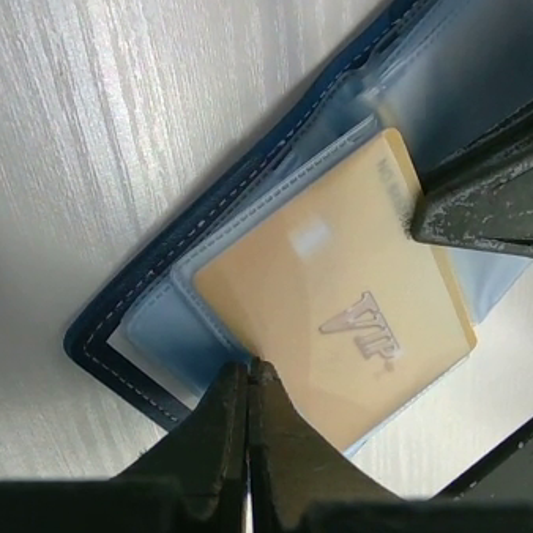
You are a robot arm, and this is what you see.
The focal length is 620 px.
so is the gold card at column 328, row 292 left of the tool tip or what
no
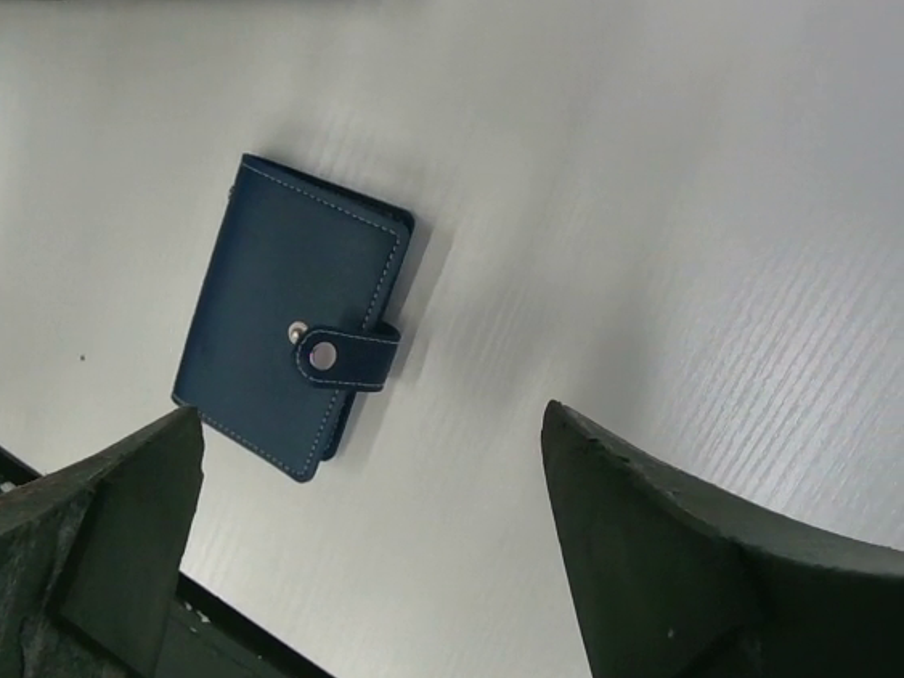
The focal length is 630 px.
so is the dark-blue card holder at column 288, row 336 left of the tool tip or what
yes
